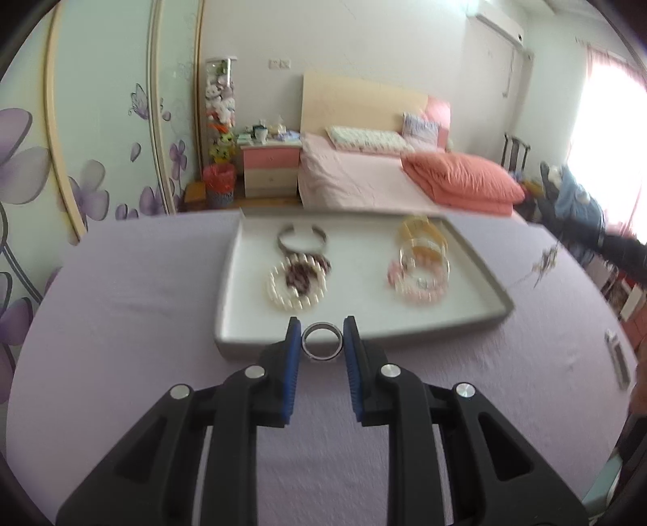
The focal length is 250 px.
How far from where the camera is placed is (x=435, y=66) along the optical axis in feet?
5.415

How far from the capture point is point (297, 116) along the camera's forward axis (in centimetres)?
185.1

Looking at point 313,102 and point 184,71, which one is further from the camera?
point 313,102

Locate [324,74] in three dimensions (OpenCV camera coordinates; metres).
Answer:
(0.012, -1.548, 1.605)

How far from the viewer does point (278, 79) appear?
5.264 ft

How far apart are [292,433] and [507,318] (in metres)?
0.298

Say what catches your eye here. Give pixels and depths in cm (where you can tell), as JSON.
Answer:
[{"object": "pale yellow band", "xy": [423, 232]}, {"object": "open grey metal cuff", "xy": [301, 238], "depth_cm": 33.7}, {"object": "plain silver ring", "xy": [322, 341]}, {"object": "worktop", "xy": [121, 308], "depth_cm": 21.4}, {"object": "shallow rectangular tray", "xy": [227, 300]}]

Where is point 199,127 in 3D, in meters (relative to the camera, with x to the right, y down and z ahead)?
(-1.030, -1.141, 1.665)

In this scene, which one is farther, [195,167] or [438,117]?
[438,117]

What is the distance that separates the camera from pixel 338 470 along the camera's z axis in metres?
0.136

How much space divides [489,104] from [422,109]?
1046 millimetres

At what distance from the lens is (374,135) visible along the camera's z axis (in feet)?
5.973

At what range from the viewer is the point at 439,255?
309 millimetres

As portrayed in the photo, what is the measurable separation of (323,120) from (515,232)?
1.853 metres

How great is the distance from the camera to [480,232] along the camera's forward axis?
1.408 feet

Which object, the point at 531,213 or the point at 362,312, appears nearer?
the point at 362,312

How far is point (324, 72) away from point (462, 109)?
152.6 centimetres

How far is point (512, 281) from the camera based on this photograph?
1.064 ft
